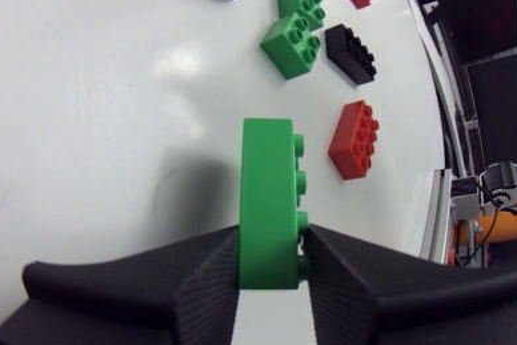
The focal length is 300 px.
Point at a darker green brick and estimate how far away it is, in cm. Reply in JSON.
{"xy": [269, 200], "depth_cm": 10.8}
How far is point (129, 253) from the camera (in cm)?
10.0
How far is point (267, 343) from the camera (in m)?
0.143
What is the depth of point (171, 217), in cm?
11.7
